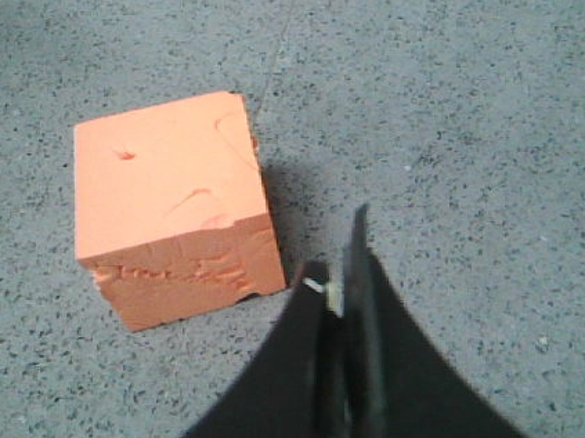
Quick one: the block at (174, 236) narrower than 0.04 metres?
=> nope
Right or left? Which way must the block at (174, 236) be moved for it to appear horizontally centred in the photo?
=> right
